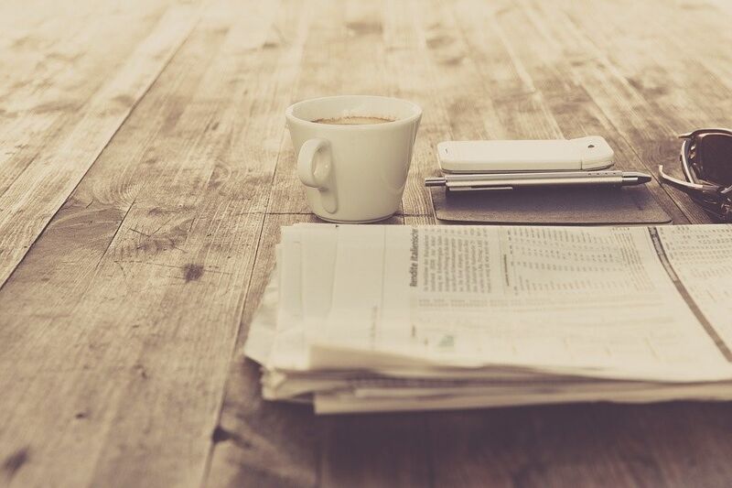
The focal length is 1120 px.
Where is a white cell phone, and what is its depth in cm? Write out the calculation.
Location: (525, 156)
Edge pixels: (439, 157), (613, 154)
Size in the image = sqrt((613 - 439)^2 + (157 - 154)^2) = 174 px
Physical size: about 11.2 cm
Distance from the camera = focal length * physical size / size in the image = 1120 * 11.2 / 174 = 72.1 cm
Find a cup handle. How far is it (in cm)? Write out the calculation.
Location: (318, 171)
Edge pixels: (308, 139), (331, 212)
Size in the image = sqrt((331 - 308)^2 + (212 - 139)^2) = 77 px
Physical size: about 4.5 cm
Distance from the camera = focal length * physical size / size in the image = 1120 * 4.5 / 77 = 65.5 cm
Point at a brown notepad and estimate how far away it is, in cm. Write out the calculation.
Location: (551, 205)
Edge pixels: (432, 203), (662, 209)
Size in the image = sqrt((662 - 432)^2 + (209 - 203)^2) = 230 px
Physical size: about 14.4 cm
Distance from the camera = focal length * physical size / size in the image = 1120 * 14.4 / 230 = 70.1 cm
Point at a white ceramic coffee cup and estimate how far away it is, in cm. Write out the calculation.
Location: (353, 155)
Edge pixels: (353, 95), (354, 222)
Size in the image = sqrt((354 - 353)^2 + (222 - 95)^2) = 127 px
Physical size: about 7.6 cm
Distance from the camera = focal length * physical size / size in the image = 1120 * 7.6 / 127 = 67.0 cm
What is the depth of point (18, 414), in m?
0.52
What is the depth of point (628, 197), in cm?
71.2
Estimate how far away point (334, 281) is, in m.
0.56
